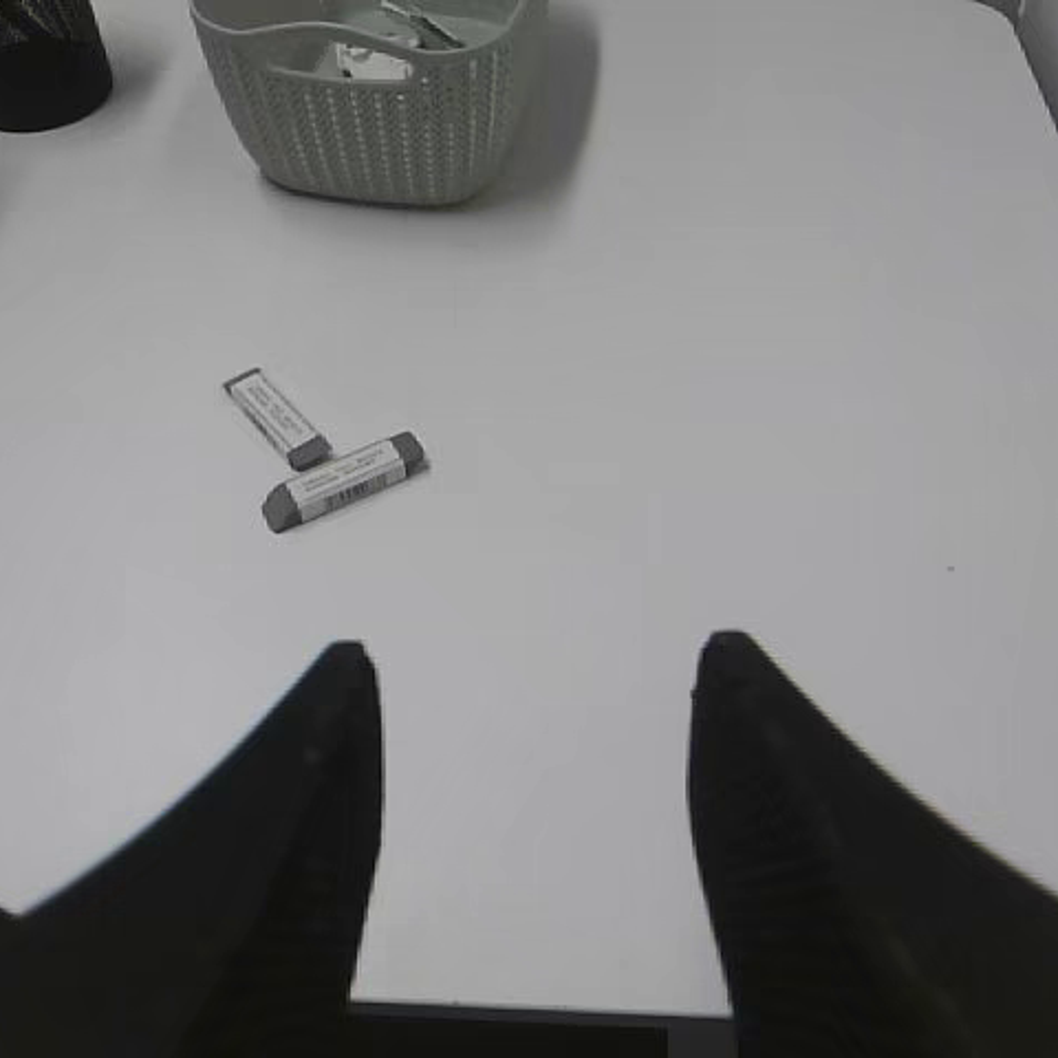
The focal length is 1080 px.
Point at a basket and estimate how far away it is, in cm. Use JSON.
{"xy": [419, 137], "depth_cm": 48.7}
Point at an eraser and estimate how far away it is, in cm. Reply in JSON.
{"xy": [252, 391], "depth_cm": 44.1}
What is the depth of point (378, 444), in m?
0.425
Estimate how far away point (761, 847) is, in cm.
9.2
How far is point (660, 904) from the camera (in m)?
0.329
